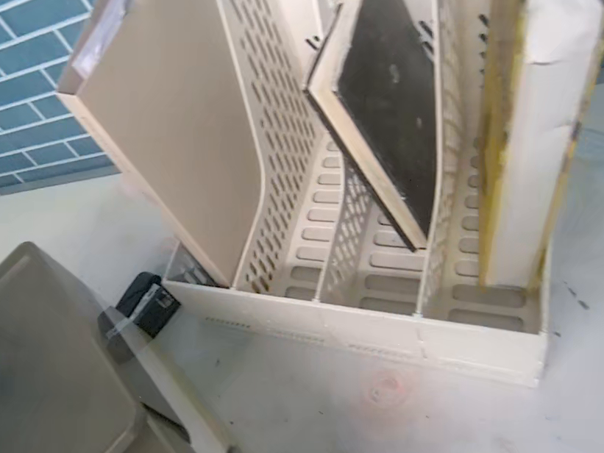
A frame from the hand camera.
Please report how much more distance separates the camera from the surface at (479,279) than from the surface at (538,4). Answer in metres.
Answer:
The extra depth of the surface at (479,279) over the surface at (538,4) is 0.211 m.
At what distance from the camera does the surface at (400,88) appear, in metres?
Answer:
From the viewpoint of this photo, the surface at (400,88) is 0.445 m away.
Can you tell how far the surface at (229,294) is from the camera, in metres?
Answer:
Looking through the camera, the surface at (229,294) is about 0.452 m away.
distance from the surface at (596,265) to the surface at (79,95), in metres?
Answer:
The surface at (596,265) and the surface at (79,95) sit about 0.441 m from each other.
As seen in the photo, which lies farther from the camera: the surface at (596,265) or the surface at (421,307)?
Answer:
Between the surface at (596,265) and the surface at (421,307), the greater distance from the camera belongs to the surface at (596,265).
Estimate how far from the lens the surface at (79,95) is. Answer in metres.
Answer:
The surface at (79,95) is at a depth of 0.281 m.
